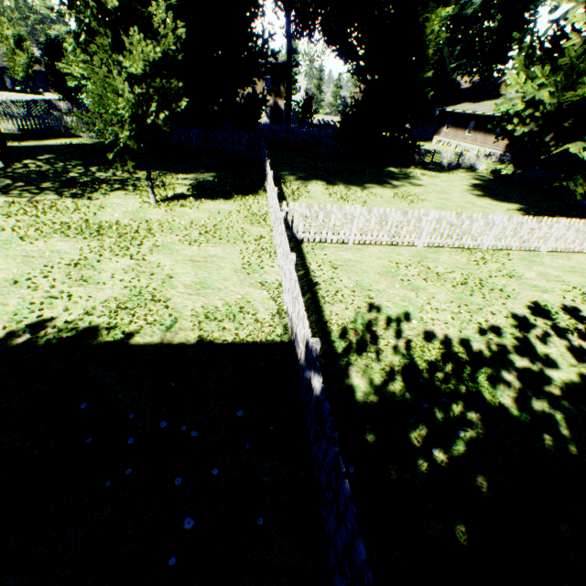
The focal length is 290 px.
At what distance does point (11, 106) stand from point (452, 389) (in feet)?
130

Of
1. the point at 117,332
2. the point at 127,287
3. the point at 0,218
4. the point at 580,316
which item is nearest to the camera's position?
the point at 117,332

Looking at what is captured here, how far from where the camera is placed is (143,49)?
334 inches

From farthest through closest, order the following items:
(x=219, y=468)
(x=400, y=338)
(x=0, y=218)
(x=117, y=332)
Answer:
1. (x=0, y=218)
2. (x=400, y=338)
3. (x=117, y=332)
4. (x=219, y=468)

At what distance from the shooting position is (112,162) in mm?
16766

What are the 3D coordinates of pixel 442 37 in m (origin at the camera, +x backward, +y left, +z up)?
(-20.44, -10.44, 17.85)

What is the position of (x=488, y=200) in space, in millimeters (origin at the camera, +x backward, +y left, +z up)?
(-17047, -11373, 5354)

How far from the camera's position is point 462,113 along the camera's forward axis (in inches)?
1486

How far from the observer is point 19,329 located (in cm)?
530

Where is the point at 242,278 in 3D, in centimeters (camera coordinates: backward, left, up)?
(-743, 129, 36)

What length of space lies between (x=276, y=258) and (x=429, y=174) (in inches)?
770

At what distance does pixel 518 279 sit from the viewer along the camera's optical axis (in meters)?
8.88

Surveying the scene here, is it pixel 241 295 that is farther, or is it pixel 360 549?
pixel 241 295

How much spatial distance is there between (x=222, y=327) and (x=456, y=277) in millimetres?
6883

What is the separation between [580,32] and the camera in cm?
1274

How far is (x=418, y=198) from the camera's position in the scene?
1580cm

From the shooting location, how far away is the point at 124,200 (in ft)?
37.4

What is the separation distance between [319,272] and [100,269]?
217 inches

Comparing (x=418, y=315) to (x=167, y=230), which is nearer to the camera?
(x=418, y=315)

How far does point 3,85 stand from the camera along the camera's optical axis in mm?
49188

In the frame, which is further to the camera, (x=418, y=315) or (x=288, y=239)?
(x=288, y=239)

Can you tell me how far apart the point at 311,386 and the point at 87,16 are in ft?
37.4

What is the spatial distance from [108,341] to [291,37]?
133ft
